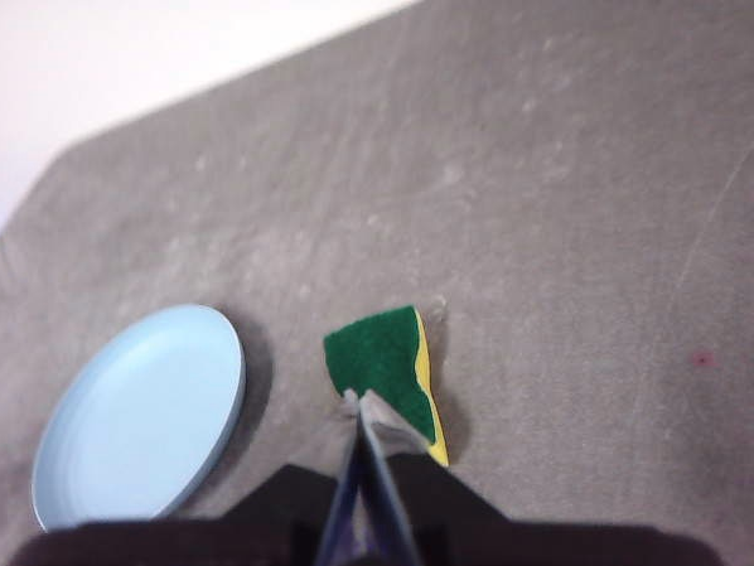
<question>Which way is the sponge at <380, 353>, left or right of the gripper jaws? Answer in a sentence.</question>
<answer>Relative to my fingers, the sponge at <380, 353> is on my right.</answer>
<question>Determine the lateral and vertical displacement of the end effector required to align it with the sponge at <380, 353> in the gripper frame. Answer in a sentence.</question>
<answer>In the gripper's own frame, pointing the fingers straight at the sponge at <380, 353> calls for a shift of 0.5 in to the right and 3.4 in down.</answer>
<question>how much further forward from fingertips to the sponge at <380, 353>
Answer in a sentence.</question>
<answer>The along-axis distance from the fingertips to the sponge at <380, 353> works out to 8.0 in.</answer>
